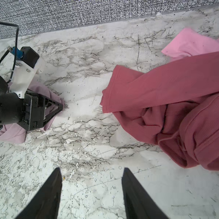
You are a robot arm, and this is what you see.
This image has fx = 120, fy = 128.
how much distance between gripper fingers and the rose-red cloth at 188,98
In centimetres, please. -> 19
